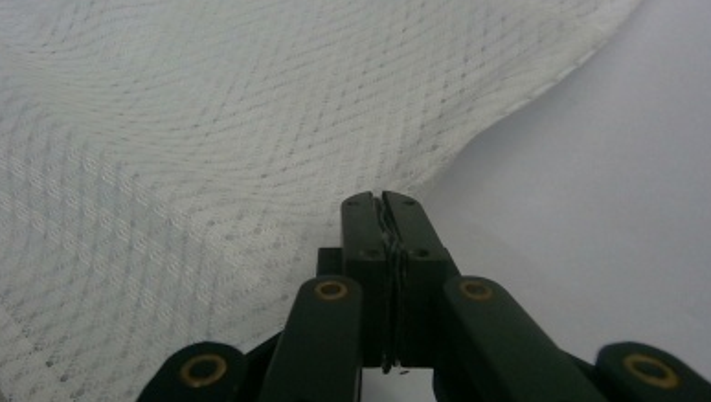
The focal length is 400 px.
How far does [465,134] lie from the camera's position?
142 mm

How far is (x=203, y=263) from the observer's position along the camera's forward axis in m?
0.118

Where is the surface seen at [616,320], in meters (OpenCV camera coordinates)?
(0.085, 0.039, 0.132)

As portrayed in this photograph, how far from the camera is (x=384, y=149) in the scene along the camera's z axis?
0.147 metres

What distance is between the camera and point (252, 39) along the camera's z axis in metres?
0.180

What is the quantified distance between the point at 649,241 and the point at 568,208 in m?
0.030

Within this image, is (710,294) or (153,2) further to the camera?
(153,2)

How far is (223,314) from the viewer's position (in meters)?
0.110

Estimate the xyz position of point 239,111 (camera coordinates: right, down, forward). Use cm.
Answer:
(-4.9, -3.8, 16.7)

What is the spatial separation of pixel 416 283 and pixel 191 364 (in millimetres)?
42

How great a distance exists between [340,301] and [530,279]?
0.091 meters

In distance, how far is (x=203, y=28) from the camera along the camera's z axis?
182mm

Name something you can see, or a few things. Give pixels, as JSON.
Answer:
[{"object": "mesh", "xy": [228, 149]}]

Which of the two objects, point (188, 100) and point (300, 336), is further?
point (188, 100)

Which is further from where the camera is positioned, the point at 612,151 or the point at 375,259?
the point at 612,151

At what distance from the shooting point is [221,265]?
0.118 m

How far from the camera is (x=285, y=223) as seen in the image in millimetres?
130

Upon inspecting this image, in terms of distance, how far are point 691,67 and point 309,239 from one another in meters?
0.176
